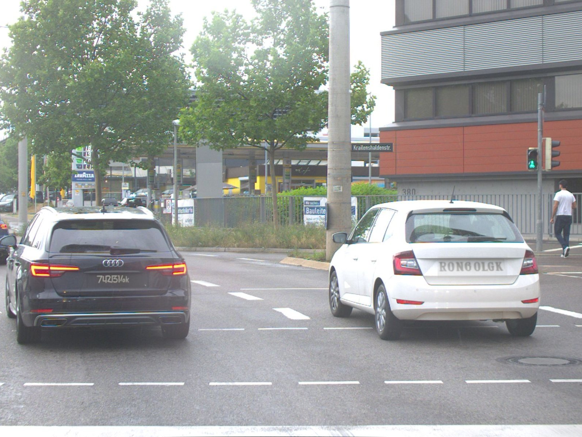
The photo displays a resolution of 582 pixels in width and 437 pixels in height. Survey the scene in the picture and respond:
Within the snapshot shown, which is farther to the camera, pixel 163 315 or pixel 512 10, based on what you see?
pixel 512 10

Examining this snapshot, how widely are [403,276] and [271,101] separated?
2355 centimetres

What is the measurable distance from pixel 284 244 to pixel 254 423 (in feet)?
90.2

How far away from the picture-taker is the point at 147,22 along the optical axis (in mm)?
45432

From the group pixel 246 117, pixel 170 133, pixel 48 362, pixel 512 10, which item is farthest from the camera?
pixel 512 10

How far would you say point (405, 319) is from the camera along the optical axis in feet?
40.8

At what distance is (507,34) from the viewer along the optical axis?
4834 centimetres

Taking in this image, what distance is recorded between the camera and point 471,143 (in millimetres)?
49372

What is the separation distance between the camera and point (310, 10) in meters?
36.3

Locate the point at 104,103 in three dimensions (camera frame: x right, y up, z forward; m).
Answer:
(-6.48, 3.96, 43.26)

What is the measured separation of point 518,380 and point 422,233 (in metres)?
2.58

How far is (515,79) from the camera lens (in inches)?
1914

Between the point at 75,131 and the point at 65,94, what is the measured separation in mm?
3571

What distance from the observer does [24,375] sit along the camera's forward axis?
10.8 meters

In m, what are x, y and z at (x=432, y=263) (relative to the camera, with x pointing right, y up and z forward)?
(1.40, -0.44, 12.29)

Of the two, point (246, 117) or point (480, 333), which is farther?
point (246, 117)

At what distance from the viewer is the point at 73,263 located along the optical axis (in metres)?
11.7

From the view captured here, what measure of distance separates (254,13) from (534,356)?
89.1 ft

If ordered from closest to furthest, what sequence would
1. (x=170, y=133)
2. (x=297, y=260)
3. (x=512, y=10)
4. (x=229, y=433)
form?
(x=229, y=433)
(x=297, y=260)
(x=170, y=133)
(x=512, y=10)

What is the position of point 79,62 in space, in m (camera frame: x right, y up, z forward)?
(-7.56, 5.51, 44.30)

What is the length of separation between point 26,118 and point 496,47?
18448mm

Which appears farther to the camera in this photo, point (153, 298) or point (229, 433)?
point (153, 298)

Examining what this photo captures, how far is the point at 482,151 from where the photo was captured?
49.0m
